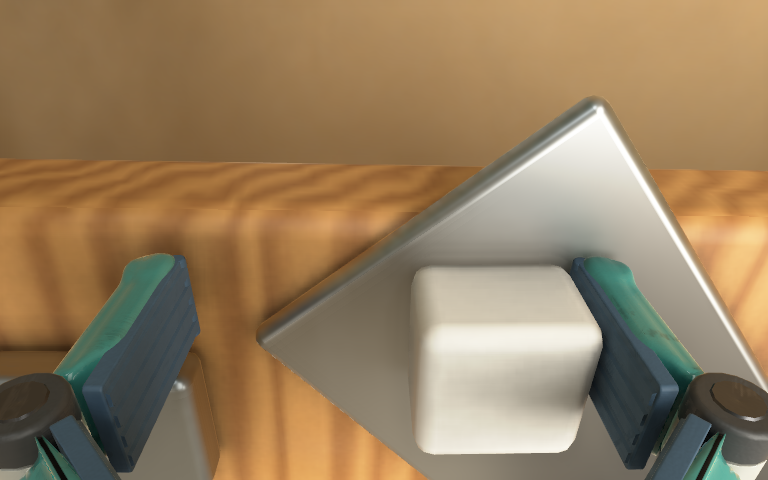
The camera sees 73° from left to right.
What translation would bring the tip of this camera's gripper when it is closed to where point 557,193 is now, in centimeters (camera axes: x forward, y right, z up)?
(-1.4, 4.2, 2.5)

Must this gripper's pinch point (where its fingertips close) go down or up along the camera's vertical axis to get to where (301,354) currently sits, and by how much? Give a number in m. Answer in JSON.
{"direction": "down", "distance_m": 0.019}

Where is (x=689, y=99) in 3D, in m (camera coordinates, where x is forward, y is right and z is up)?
(0.891, 0.527, 0.242)

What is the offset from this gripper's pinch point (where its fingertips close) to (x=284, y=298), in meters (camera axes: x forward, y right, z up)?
(0.010, -0.027, -0.003)

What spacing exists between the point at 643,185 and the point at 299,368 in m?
0.10

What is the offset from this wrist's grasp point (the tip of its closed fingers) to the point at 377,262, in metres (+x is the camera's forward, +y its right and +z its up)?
(-0.005, -0.001, 0.008)

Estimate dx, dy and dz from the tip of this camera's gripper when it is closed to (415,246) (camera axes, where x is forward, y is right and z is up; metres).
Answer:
(-0.007, 0.009, 0.012)

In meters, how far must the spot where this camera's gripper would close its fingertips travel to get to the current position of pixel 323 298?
0.01

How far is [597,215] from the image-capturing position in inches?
4.91

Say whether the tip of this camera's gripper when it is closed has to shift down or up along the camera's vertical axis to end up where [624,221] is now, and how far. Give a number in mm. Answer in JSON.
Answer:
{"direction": "up", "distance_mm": 18}

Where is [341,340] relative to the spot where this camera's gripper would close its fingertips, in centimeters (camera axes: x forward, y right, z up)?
(0.8, -1.1, -1.4)

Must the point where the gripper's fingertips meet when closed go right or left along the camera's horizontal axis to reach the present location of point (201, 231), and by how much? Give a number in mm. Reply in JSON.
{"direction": "left", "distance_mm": 47}

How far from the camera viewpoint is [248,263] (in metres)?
0.14

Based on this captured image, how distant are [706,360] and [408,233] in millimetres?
98

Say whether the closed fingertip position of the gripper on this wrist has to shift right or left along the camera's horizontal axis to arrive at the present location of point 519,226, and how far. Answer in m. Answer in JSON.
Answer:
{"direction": "right", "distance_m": 0.034}

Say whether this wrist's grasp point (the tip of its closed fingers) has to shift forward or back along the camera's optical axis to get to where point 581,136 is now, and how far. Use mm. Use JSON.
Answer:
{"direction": "back", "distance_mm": 21}

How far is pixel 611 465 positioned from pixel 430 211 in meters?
0.12

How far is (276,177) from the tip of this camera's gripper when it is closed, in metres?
0.05

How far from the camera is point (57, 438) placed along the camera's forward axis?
0.08 meters

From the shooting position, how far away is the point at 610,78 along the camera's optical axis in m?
0.87
